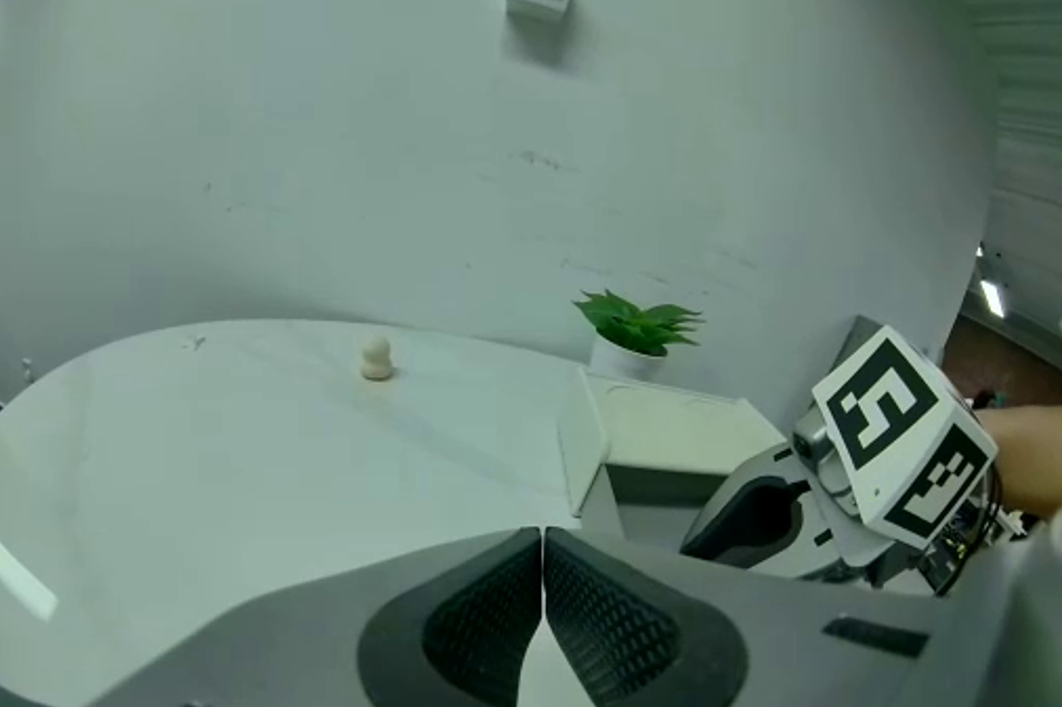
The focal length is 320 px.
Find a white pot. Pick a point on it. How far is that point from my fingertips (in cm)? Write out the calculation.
Where the fingertips would meet: at (559, 515), depth ≈ 11.0 cm
White pot: at (613, 361), depth ≈ 40.6 cm
Ahead = object depth - fingertip depth = 40.6 - 11.0 = 29.6 cm
Right of the fingertips ≈ 9.1 cm
Down from the fingertips ≈ -6.4 cm
Total distance = √(ahead² + right² + down²) = √(29.6² + 9.1² + (-6.4)²) = 31.6 cm
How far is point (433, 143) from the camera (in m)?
0.405
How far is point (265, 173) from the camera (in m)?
0.372
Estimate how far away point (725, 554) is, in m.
0.196
